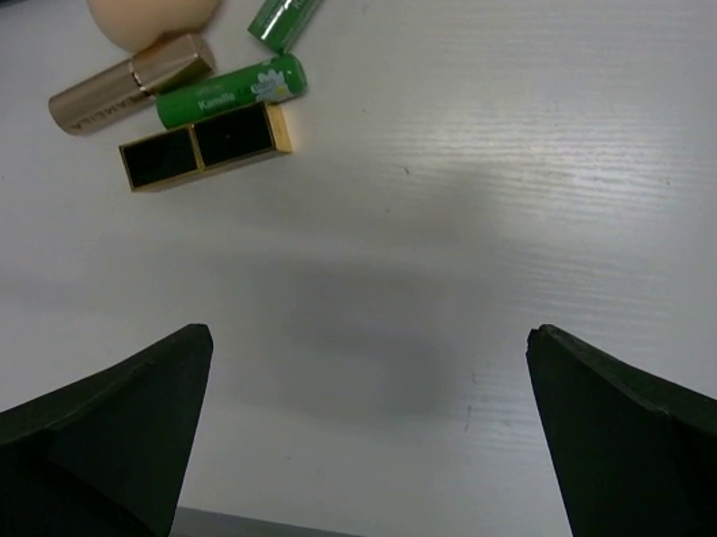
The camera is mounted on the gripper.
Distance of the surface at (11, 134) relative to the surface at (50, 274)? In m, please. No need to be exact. About 0.07 m
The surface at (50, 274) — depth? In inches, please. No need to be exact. About 11 in
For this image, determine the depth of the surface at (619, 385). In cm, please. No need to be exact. About 10 cm
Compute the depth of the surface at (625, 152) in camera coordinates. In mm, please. About 227 mm
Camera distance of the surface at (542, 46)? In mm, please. About 226 mm
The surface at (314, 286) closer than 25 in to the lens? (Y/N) Y
